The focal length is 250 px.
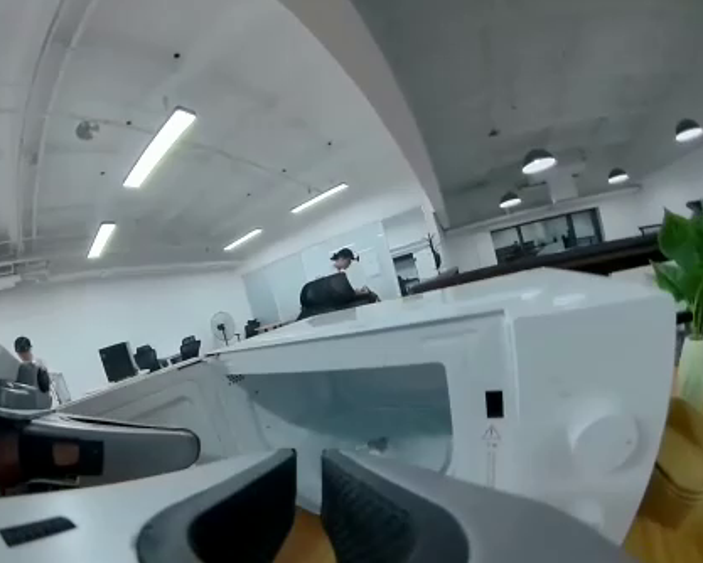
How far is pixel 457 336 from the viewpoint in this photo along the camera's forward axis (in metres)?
0.162

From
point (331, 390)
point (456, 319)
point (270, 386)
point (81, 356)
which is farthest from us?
point (81, 356)

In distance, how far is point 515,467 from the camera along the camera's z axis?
14.0 centimetres

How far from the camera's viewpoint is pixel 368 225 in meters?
4.796

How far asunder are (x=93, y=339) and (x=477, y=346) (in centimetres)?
499.7

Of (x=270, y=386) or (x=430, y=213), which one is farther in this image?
(x=430, y=213)

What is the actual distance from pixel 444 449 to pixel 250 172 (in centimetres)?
396.0

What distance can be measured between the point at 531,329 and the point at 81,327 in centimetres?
507.0

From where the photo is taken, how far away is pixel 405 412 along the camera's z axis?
0.426 meters

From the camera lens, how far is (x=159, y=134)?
166.2 centimetres

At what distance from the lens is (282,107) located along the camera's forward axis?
2598 mm

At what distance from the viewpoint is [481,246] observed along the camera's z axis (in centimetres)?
529.6

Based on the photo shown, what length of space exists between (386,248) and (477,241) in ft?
6.977

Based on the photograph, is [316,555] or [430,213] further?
[430,213]

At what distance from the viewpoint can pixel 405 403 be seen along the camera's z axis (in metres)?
0.436

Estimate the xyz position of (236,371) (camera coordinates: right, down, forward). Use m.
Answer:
(-0.136, 0.106, 0.270)

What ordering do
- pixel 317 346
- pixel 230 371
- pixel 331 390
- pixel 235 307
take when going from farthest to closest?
pixel 235 307, pixel 331 390, pixel 230 371, pixel 317 346

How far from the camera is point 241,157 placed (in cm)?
309.0

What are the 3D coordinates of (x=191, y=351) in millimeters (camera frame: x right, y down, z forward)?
(-2868, 1193, 3879)

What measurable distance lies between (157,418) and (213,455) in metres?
0.091

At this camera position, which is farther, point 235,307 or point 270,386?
point 235,307

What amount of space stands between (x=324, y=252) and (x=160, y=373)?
4828 mm

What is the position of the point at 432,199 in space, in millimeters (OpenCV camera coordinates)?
(1141, -1159, 3592)
